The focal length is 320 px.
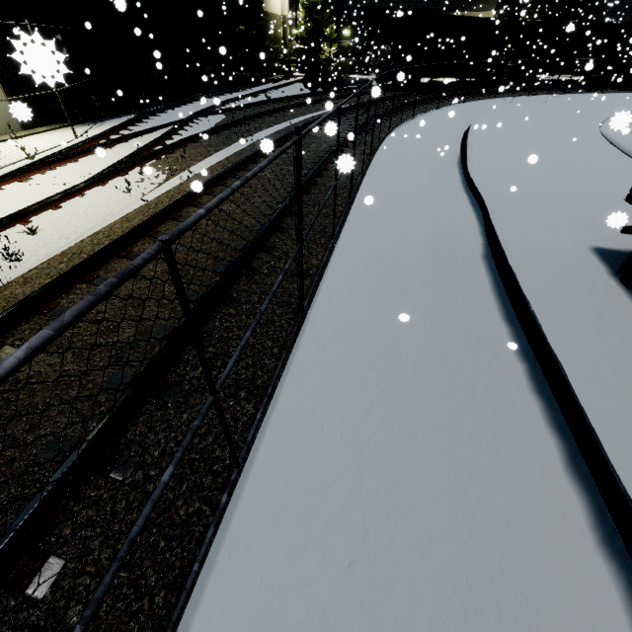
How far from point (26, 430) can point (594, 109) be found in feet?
88.6

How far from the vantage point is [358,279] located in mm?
4820

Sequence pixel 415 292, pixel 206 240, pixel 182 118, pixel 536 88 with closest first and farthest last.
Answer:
pixel 415 292, pixel 206 240, pixel 182 118, pixel 536 88

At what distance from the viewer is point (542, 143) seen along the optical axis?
11.3 m

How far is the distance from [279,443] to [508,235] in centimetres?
546

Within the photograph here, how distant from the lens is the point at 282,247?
5312 mm

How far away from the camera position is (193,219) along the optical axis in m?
1.44

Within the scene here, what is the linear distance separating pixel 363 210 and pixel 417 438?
5.21 m

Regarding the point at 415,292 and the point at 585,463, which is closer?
the point at 585,463

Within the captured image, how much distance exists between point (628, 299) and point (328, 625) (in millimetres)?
5262

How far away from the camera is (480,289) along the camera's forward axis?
208 inches

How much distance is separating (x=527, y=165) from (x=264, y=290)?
30.4 feet

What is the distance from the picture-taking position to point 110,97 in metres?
15.5

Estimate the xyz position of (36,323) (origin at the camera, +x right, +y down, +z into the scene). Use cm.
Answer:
(-338, 9, 381)

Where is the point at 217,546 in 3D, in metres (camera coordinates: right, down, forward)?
(-0.70, 1.65, 2.26)

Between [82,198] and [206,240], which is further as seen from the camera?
[82,198]

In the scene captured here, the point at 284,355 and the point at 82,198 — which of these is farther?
the point at 82,198

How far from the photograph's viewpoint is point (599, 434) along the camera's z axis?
2.79 m

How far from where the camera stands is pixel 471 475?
2.95m

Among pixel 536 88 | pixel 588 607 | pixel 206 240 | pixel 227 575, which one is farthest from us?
pixel 536 88

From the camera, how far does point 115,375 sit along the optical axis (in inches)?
127

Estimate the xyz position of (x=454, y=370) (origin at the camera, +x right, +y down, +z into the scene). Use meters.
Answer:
(1.71, 0.67, 3.89)

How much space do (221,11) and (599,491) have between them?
3278 cm
